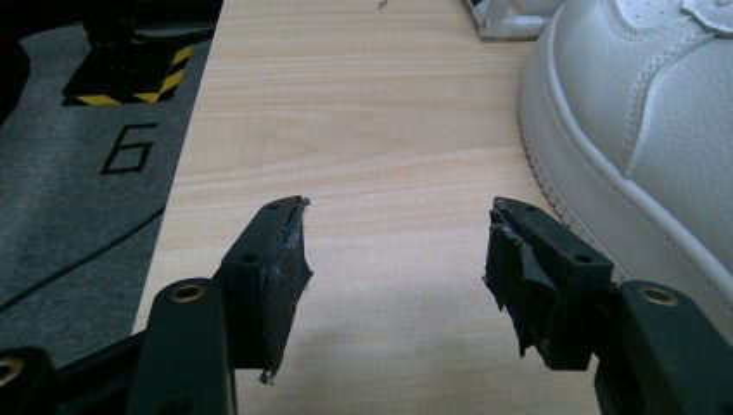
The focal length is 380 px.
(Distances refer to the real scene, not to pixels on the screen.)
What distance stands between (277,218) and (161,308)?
3.1 cm

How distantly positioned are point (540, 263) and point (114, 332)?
0.875 metres

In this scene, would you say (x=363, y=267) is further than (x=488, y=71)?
No

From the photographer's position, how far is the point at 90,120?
1120 millimetres

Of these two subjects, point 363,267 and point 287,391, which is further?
point 363,267

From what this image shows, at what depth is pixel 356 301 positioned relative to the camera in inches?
4.95

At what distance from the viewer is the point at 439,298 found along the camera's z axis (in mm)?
127

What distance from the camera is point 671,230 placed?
0.105m

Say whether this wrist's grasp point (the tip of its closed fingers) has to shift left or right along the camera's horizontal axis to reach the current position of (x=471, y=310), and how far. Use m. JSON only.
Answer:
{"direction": "right", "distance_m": 0.025}

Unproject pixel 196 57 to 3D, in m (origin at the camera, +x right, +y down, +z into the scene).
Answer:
(-0.605, -0.532, 1.326)

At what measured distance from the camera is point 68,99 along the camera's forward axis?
3.863ft

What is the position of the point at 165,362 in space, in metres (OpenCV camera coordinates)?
(-0.028, 0.021, 0.051)

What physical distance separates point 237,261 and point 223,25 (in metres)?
0.228

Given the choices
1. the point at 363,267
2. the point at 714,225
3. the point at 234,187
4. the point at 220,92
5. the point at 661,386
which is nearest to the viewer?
the point at 661,386

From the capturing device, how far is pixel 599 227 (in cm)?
12.9

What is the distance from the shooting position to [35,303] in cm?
77.0

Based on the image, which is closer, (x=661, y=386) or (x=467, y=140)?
(x=661, y=386)

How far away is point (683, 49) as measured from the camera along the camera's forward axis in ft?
0.372

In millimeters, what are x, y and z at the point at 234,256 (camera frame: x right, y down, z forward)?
(-25, 9, 70)

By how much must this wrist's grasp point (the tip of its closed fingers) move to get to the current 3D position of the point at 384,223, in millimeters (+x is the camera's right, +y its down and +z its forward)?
(-3, -1, 32)

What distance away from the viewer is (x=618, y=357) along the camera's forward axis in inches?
2.50

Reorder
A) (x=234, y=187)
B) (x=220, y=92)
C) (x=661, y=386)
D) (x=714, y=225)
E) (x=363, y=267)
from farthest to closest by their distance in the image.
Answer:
(x=220, y=92) → (x=234, y=187) → (x=363, y=267) → (x=714, y=225) → (x=661, y=386)

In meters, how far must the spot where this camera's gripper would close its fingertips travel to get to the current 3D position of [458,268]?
0.034

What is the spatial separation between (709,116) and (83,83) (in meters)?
1.533

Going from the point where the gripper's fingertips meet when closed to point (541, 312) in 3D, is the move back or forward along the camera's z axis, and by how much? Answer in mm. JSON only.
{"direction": "back", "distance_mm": 38}

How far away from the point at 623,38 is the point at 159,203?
100.1 cm

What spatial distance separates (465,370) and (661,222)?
7.2 cm
